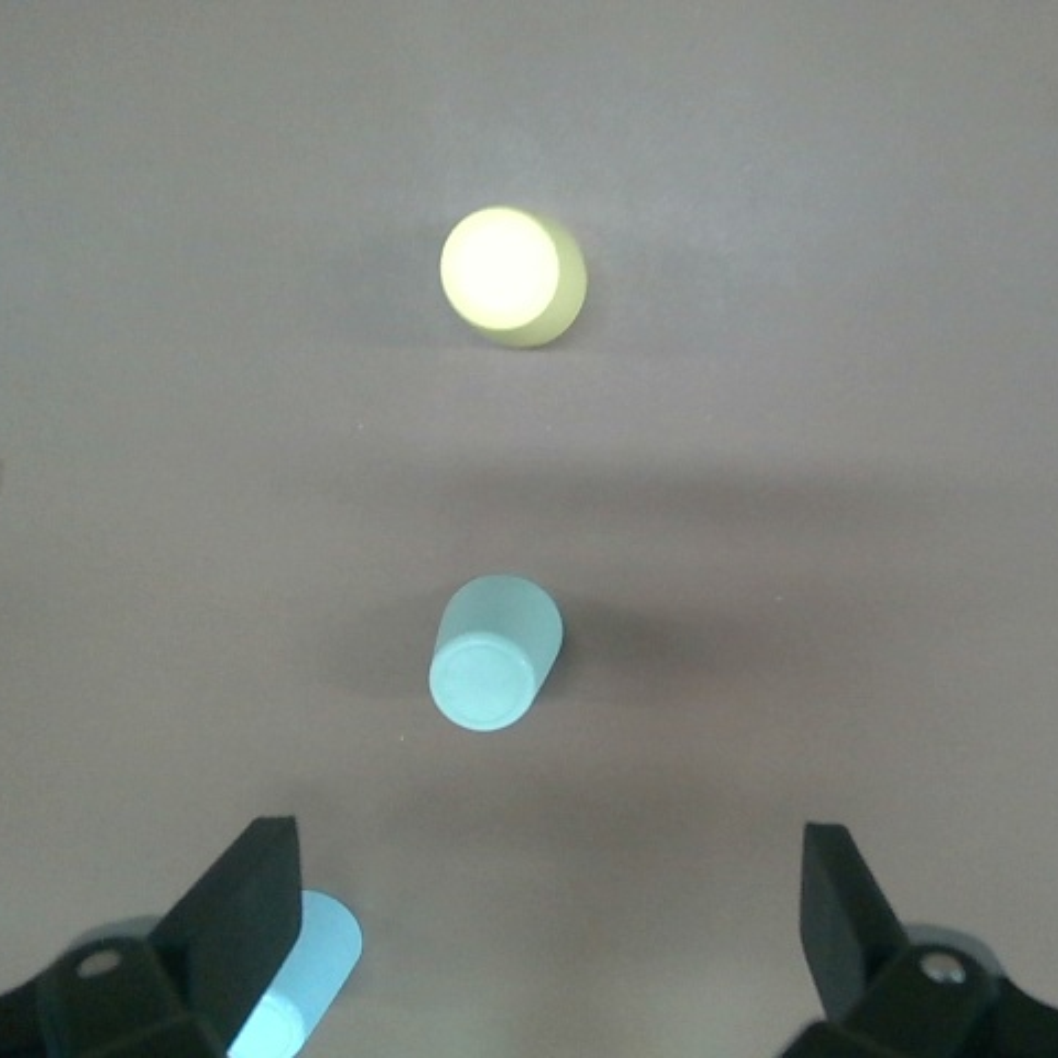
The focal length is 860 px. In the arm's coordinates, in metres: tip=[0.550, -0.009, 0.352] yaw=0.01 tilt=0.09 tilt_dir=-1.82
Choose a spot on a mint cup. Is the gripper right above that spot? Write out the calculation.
Mint cup: at (494, 655)
Going straight down, the gripper lands at: (605, 513)
Offset right in the image ≈ -0.057 m
Offset up in the image ≈ -0.059 m
Image right, in the arm's axes = (cos(yaw), sin(yaw)) = (cos(0.01), sin(0.01)) = (1.000, 0.010)
Image up, in the arm's axes = (-sin(yaw), cos(yaw)) = (-0.010, 1.000)
Move = offset right × image right + offset up × image up = -0.057 × (1.000, 0.010) + (-0.059) × (-0.010, 1.000) = (-0.056, -0.060) m
Goal = tip + move = (0.550, -0.009) + (-0.056, -0.060) = (0.494, -0.069) m
Distance to move = √((-0.056)² + (-0.060)²) = 0.082 m
Lined up (within 0.02 m)? 0.082 ≥ 0.02, so no
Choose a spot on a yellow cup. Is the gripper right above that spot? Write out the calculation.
Yellow cup: at (512, 278)
Going straight down, the gripper lands at: (605, 513)
Offset right in the image ≈ -0.040 m
Offset up in the image ≈ 0.129 m
Image right, in the arm's axes = (cos(yaw), sin(yaw)) = (cos(0.01), sin(0.01)) = (1.000, 0.010)
Image up, in the arm's axes = (-sin(yaw), cos(yaw)) = (-0.010, 1.000)
Move = offset right × image right + offset up × image up = -0.040 × (1.000, 0.010) + 0.129 × (-0.010, 1.000) = (-0.041, 0.129) m
Goal = tip + move = (0.550, -0.009) + (-0.041, 0.129) = (0.509, 0.120) m
Distance to move = √((-0.041)² + 0.129²) = 0.135 m
Lined up (within 0.02 m)? 0.135 ≥ 0.02, so no
